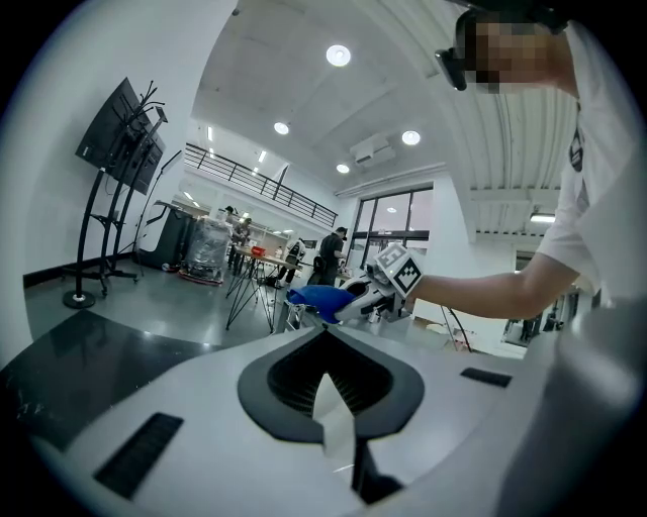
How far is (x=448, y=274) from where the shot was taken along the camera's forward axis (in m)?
3.430

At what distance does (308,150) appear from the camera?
233.54 inches

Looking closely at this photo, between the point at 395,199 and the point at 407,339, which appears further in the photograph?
the point at 395,199

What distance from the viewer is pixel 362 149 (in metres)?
4.774

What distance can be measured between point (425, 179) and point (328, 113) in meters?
3.957

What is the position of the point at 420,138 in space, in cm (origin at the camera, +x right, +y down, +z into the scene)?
(302.7, -369.2, 362.9)

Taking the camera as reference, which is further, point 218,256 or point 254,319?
point 218,256

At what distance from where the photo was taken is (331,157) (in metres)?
5.897

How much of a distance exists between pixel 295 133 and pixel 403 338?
711.9 cm

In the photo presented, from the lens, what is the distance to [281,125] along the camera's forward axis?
404.3cm

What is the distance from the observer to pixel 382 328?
257.5 cm

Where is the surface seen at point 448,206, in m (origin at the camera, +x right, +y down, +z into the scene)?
(3.731, -1.486, 3.720)

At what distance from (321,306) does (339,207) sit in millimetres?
8060

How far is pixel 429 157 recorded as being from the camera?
413.5cm

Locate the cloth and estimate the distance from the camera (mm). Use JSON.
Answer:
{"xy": [314, 298], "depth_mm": 272}

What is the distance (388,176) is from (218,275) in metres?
6.220

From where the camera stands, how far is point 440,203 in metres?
3.935

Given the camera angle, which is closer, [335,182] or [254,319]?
[254,319]
